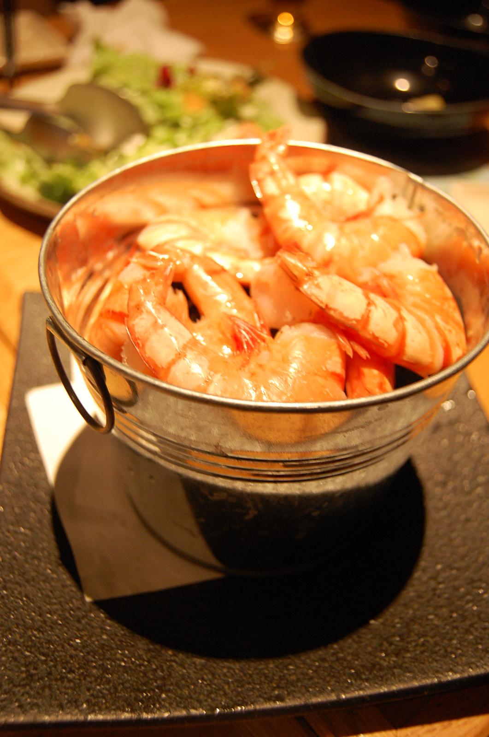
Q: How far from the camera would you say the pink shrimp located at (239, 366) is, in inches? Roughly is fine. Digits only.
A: 9
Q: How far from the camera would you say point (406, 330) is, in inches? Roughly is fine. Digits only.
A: 9
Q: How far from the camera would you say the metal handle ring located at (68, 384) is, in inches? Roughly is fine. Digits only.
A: 9
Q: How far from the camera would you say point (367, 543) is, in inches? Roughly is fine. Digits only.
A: 10
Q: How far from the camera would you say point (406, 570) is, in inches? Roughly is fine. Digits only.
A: 10
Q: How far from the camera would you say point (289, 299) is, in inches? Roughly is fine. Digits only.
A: 9
